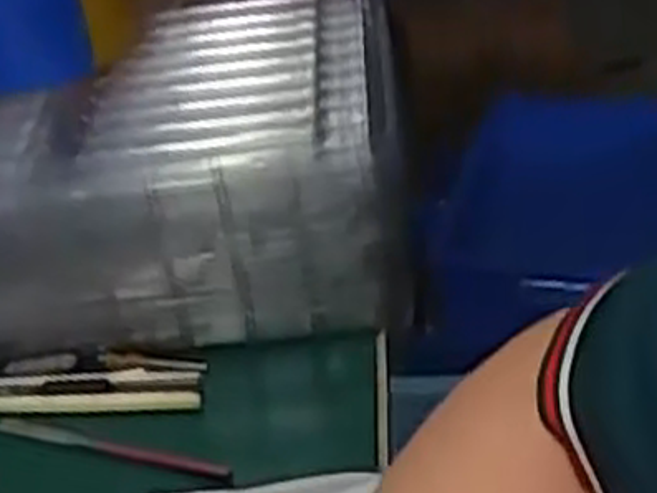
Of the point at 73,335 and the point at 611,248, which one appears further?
the point at 611,248

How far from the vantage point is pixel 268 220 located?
0.527 m

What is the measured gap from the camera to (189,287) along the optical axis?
1.783ft

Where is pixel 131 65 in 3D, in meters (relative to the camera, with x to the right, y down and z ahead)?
(-0.089, -0.082, 0.584)

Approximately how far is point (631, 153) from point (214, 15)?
820 mm

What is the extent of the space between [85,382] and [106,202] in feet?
0.267

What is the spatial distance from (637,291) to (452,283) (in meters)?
0.915

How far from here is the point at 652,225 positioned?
140.1 cm

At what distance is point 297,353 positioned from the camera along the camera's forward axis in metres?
0.553

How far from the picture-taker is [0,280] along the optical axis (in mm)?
535

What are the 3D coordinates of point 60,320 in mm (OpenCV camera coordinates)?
(-113, 31, 553)

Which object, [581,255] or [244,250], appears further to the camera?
[581,255]

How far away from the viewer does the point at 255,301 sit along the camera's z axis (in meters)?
0.545

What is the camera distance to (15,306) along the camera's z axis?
1.790 feet

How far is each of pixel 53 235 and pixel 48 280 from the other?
0.026m

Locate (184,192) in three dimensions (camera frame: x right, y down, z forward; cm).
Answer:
(-5.7, -2.2, 51.6)

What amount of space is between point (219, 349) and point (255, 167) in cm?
8.5

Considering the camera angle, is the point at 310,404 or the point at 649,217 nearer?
the point at 310,404

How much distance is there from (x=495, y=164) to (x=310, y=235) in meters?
0.802

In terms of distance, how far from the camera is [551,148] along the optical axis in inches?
51.89

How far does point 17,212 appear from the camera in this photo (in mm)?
517
